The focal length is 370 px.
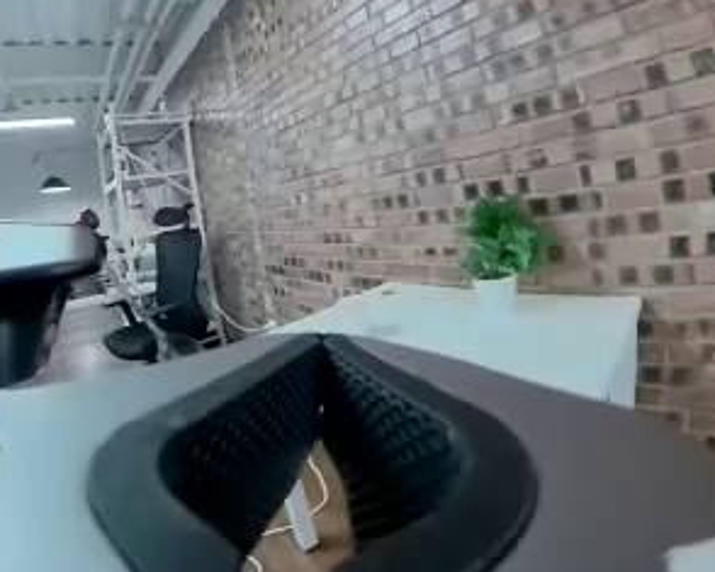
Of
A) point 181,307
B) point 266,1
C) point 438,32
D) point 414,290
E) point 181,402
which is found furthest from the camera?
point 181,307

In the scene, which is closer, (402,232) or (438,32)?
(438,32)

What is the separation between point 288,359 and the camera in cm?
10.4

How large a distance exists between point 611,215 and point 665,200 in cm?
12.2

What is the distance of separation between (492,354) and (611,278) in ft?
1.175

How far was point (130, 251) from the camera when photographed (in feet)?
7.930

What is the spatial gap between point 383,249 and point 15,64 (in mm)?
3846

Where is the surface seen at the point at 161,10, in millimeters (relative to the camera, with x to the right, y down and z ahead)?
(-1372, -1807, 1826)

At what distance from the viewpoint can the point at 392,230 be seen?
1.268 meters

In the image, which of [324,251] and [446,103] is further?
[324,251]

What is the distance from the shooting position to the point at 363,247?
4.621ft

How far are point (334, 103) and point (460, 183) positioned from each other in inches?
24.22

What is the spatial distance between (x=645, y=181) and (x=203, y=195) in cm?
271.0

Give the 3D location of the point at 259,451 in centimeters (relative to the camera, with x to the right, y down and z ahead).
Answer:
(-2.4, 4.4, 9.7)

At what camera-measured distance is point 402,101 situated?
104.8cm

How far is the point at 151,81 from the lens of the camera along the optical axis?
3.129m

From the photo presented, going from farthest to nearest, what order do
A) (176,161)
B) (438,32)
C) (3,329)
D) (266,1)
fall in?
(176,161) > (266,1) > (438,32) > (3,329)

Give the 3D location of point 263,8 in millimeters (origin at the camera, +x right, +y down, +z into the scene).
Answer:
(-456, -1326, 1403)

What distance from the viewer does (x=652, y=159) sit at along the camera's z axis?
0.640m

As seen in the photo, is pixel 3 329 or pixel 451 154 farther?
pixel 451 154

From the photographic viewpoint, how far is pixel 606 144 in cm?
69.7

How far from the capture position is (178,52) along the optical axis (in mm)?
2409

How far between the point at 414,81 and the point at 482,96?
0.242m
